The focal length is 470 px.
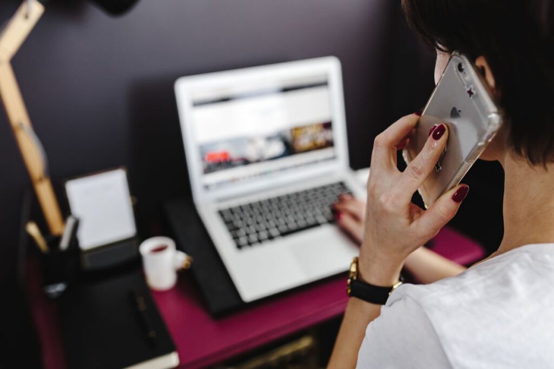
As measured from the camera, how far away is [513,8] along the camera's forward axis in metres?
0.39

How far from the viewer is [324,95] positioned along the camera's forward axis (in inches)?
47.0

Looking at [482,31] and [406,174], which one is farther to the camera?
[406,174]

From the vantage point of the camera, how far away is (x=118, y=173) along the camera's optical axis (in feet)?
3.39

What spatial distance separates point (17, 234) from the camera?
3.59ft

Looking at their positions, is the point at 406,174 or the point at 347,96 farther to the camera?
the point at 347,96

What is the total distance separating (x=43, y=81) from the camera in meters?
1.01

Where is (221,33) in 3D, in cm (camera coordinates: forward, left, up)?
(114, 14, 37)

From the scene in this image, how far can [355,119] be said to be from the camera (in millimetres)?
1389

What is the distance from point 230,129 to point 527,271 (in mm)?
778

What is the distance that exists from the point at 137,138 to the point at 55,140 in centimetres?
18

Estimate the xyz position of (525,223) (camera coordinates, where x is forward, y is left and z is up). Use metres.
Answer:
(0.49, -0.26, -0.04)

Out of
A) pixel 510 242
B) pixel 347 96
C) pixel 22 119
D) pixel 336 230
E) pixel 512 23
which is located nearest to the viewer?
pixel 512 23

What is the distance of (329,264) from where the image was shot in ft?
3.14

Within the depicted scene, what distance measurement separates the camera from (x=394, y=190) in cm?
56

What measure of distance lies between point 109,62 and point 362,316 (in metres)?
0.79

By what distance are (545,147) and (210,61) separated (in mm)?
875

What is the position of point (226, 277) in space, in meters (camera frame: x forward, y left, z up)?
(0.93, 0.10, -0.18)

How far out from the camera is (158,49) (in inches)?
43.0

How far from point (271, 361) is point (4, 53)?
108 cm

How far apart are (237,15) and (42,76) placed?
47 cm

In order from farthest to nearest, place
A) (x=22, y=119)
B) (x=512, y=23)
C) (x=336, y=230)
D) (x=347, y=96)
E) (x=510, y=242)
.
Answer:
(x=347, y=96)
(x=336, y=230)
(x=22, y=119)
(x=510, y=242)
(x=512, y=23)
